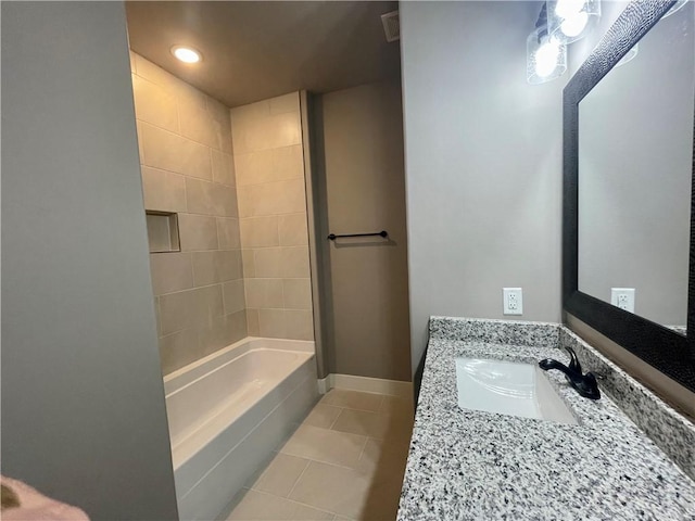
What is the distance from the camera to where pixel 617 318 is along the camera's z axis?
77 centimetres

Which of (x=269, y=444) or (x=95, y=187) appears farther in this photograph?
(x=269, y=444)

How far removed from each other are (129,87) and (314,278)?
167 centimetres

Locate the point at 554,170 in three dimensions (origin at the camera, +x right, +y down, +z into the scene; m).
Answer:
(0.84, -0.36, 1.10)

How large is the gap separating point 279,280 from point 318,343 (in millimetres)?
651

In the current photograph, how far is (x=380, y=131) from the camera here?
6.99ft

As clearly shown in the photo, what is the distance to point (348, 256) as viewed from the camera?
233cm

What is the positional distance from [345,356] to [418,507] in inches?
78.5

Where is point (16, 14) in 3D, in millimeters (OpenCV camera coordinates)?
(-742, -552, 605)

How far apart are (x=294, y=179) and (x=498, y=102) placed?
1576mm

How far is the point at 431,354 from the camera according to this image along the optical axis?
43.0 inches

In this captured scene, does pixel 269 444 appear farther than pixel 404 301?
No

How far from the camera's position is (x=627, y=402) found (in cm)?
68

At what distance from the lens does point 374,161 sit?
7.11ft

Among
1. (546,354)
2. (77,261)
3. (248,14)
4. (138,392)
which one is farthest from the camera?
(248,14)

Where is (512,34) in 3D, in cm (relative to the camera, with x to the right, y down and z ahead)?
(67, -92, 110)

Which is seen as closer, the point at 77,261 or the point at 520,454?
the point at 520,454

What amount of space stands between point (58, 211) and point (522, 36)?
1680 mm

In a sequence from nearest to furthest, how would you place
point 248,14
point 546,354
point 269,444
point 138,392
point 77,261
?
point 77,261 < point 138,392 < point 546,354 < point 248,14 < point 269,444

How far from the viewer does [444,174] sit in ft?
4.01

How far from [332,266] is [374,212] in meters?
0.59

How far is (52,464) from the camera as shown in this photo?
62 cm

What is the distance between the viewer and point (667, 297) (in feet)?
2.01
